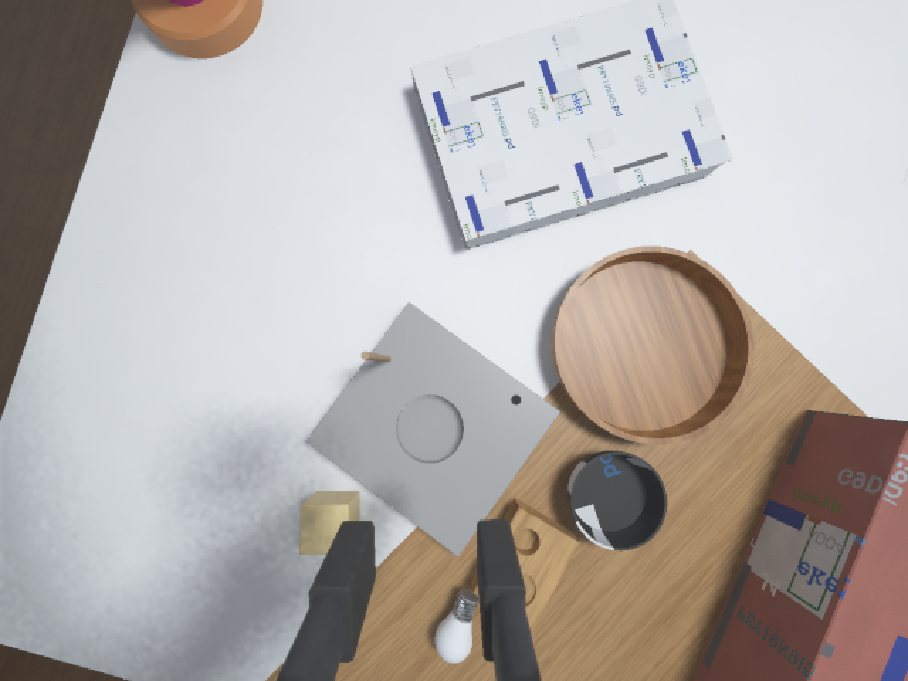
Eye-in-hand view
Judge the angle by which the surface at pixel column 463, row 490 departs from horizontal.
0°
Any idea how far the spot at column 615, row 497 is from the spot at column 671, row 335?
120 mm
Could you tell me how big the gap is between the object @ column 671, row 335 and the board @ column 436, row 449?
11 mm
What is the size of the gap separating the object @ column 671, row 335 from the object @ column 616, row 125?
37 mm
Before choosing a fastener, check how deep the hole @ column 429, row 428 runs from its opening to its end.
8 mm
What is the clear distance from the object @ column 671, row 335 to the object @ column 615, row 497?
8 mm
